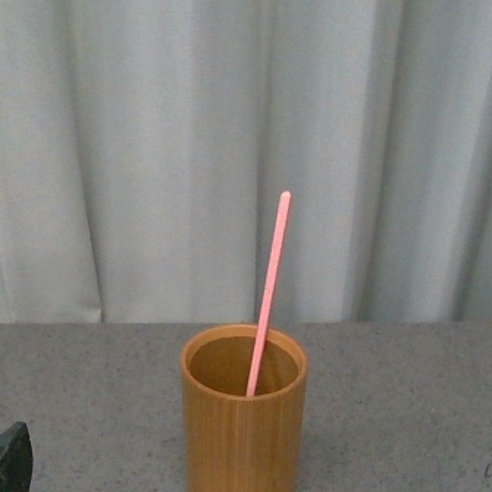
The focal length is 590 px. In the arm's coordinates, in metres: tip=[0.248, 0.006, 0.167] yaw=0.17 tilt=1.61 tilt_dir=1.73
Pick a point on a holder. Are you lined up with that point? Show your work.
Holder: at (243, 456)
Going straight down, the gripper lands: below the image
Error right in the image ≈ 0.007 m
Error up in the image ≈ 0.204 m
Image right, in the arm's axes = (cos(yaw), sin(yaw)) = (cos(0.17), sin(0.17)) = (0.986, 0.169)
Image up, in the arm's axes = (-sin(yaw), cos(yaw)) = (-0.169, 0.986)
Move = error right × image right + error up × image up = 0.007 × (0.986, 0.169) + 0.204 × (-0.169, 0.986) = (-0.028, 0.202) m
Goal = tip + move = (0.248, 0.006) + (-0.028, 0.202) = (0.220, 0.208) m
Length of the move = √((-0.028)² + 0.202²) = 0.204 m
Lined up (within 0.02 m)? 0.204 ≥ 0.02, so no
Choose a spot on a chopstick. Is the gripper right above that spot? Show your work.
Chopstick: at (268, 292)
Going straight down, the gripper lands: below the image
Error right in the image ≈ 0.028 m
Error up in the image ≈ 0.279 m
Image right, in the arm's axes = (cos(yaw), sin(yaw)) = (cos(0.17), sin(0.17)) = (0.986, 0.169)
Image up, in the arm's axes = (-sin(yaw), cos(yaw)) = (-0.169, 0.986)
Move = error right × image right + error up × image up = 0.028 × (0.986, 0.169) + 0.279 × (-0.169, 0.986) = (-0.020, 0.280) m
Goal = tip + move = (0.248, 0.006) + (-0.020, 0.280) = (0.228, 0.286) m
Length of the move = √((-0.020)² + 0.280²) = 0.281 m
Lined up (within 0.02 m)? 0.281 ≥ 0.02, so no
